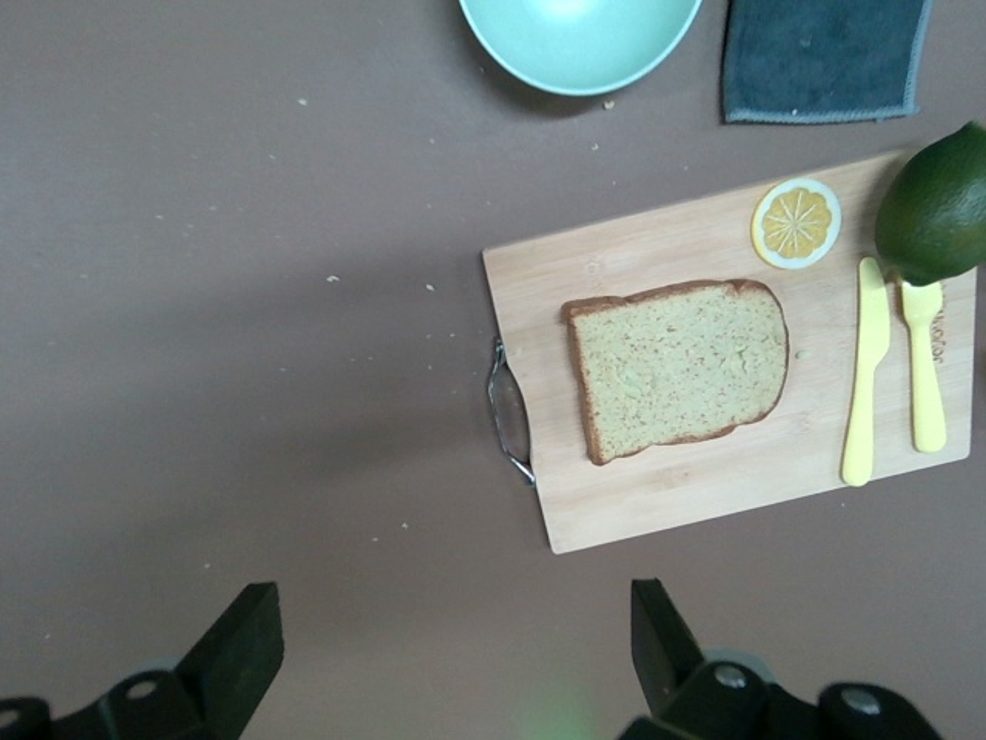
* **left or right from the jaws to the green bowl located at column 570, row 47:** right
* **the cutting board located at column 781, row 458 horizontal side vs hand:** right
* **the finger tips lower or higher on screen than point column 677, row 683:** higher
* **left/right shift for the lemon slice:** right: 211 mm
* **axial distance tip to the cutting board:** 278 mm
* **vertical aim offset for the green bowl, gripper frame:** up: 228 mm
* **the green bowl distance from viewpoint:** 348 mm
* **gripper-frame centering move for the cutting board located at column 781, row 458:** right: 228 mm / down: 38 mm
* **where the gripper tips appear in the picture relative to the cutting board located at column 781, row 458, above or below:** below
